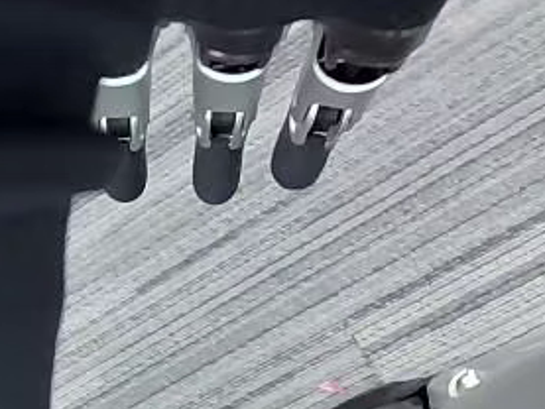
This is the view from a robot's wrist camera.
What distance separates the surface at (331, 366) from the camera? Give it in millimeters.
585 mm.

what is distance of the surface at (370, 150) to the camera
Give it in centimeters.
64.6 cm.

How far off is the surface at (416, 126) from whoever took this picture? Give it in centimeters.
64.9 cm.

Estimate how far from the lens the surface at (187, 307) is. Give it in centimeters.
60.7 cm.

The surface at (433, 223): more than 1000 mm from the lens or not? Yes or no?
No.

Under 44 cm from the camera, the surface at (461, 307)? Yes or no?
No.

